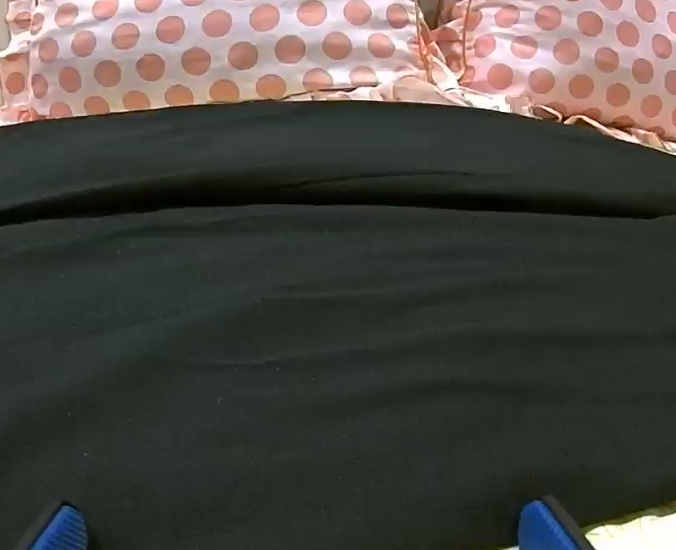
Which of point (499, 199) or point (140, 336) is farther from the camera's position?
point (499, 199)

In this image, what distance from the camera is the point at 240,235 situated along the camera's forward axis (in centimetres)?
21.8

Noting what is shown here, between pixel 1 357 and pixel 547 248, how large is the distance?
0.215 metres

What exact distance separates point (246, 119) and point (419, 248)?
20.0cm

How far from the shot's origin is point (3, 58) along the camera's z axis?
1.620 feet

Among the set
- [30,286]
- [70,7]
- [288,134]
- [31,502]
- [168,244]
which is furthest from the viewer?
[70,7]

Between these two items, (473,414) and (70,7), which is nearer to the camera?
(473,414)

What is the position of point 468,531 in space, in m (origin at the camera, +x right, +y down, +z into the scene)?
(0.030, 0.055, 0.103)

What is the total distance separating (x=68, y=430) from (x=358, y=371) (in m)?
0.080

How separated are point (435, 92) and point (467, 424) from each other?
412 mm

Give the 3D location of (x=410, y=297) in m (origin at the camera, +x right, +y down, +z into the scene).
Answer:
(0.024, 0.007, 0.176)

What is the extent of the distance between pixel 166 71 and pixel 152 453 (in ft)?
1.489

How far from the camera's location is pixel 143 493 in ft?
0.344

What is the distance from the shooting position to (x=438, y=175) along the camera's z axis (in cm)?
27.1

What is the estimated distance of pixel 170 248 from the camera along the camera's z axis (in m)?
0.207

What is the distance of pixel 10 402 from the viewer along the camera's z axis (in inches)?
4.80

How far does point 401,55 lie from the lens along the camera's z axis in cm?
50.4

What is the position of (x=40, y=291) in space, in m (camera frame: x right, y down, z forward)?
(-0.112, 0.002, 0.175)

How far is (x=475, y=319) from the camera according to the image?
167mm

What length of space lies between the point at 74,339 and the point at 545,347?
0.487ft

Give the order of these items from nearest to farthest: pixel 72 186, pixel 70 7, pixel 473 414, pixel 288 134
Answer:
pixel 473 414, pixel 72 186, pixel 288 134, pixel 70 7

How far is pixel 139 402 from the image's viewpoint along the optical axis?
0.418 feet

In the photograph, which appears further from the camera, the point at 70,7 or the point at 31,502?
the point at 70,7
